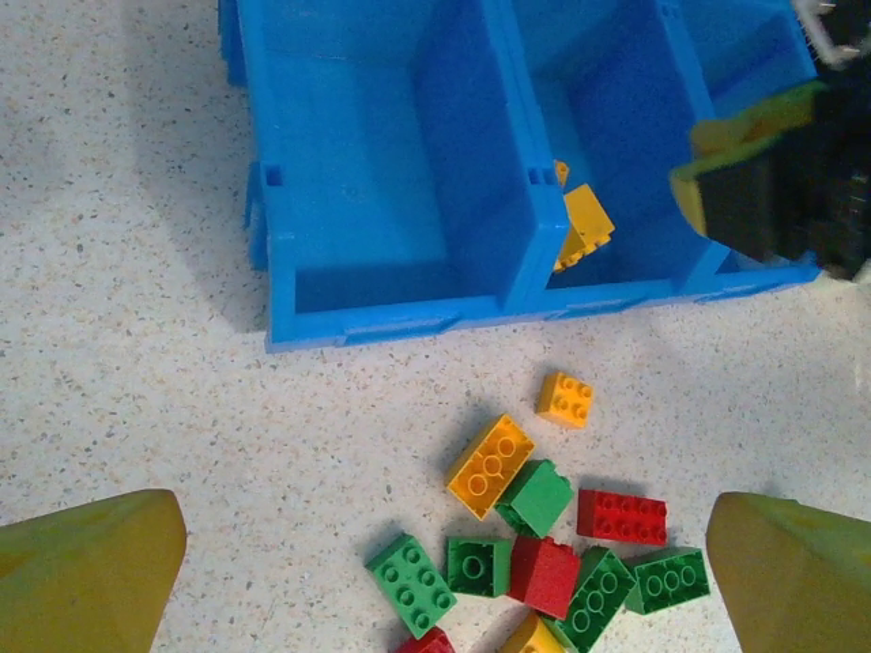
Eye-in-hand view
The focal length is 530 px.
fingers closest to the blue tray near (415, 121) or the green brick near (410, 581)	green brick
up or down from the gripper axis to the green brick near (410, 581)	down
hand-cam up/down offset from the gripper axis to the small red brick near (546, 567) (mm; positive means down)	212
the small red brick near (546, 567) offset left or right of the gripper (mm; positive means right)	65
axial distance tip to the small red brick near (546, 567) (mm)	158
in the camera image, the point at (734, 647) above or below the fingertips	below
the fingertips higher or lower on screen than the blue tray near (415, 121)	lower
